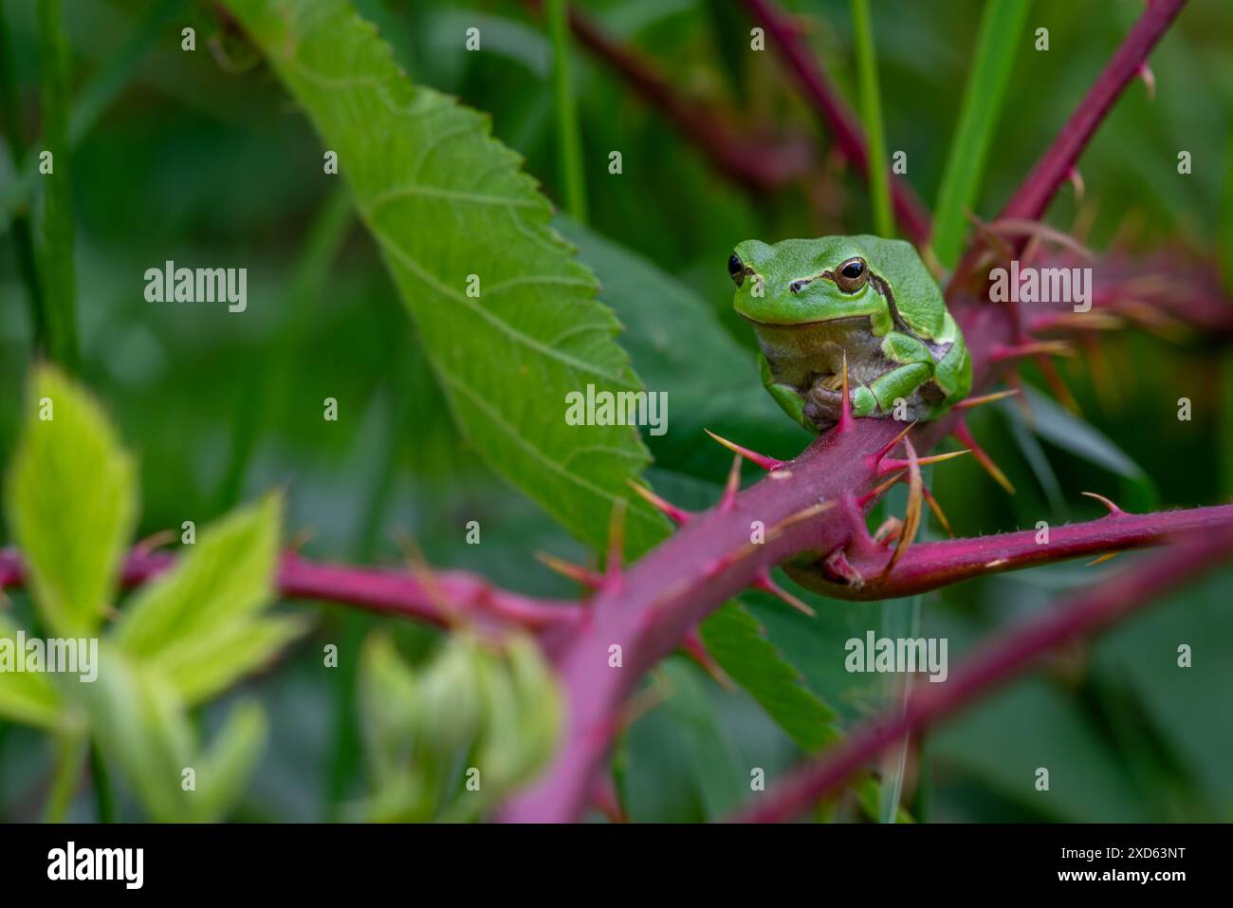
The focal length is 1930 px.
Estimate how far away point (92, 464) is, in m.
0.170
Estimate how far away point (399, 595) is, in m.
0.193
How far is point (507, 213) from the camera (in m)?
0.272
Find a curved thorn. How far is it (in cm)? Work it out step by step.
Position in the image: (909, 510)
Edges: (888, 576), (910, 439)
Span in pixels = sqrt((910 - 888)^2 + (576 - 439)^2) = 139 px
Actual span: about 1.6 cm
Depth = focal length * actual span / span in pixels = 1930 * 1.6 / 139 = 22.2 cm
